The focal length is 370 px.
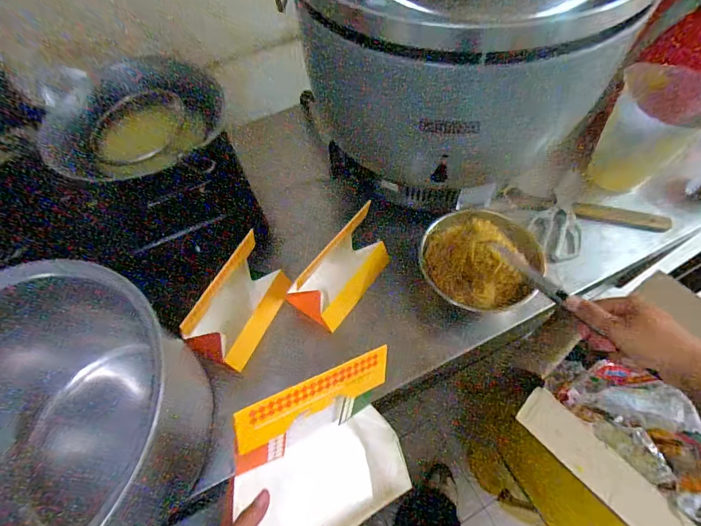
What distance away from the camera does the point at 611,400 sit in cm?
69.1

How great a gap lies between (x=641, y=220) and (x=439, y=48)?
48.4cm

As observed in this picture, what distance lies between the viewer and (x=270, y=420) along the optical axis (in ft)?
1.14

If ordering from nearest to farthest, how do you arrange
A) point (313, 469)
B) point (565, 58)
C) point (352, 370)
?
point (352, 370), point (313, 469), point (565, 58)

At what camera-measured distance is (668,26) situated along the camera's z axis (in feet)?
1.98

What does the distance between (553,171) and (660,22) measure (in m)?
0.26

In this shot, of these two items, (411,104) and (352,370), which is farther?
(411,104)

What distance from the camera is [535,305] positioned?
2.090ft

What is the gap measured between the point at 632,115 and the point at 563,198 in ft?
0.56

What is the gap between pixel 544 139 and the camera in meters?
0.67

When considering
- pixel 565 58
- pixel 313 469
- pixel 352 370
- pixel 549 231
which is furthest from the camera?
pixel 549 231

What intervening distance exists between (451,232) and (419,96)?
23.4 cm

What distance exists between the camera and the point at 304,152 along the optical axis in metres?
0.75

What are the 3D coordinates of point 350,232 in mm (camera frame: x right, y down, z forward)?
(0, -55, 666)

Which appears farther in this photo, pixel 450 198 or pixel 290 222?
pixel 290 222

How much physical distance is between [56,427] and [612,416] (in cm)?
93.9

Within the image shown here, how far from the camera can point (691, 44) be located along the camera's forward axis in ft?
1.97

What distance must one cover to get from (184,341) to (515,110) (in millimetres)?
671

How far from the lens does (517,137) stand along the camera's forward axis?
2.177 ft

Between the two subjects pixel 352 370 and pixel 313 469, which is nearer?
pixel 352 370

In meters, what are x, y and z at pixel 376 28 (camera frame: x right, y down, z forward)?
(0.039, -0.364, 0.575)

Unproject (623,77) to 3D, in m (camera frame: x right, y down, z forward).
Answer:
(0.470, -0.320, 0.645)

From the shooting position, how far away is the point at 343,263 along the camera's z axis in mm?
669
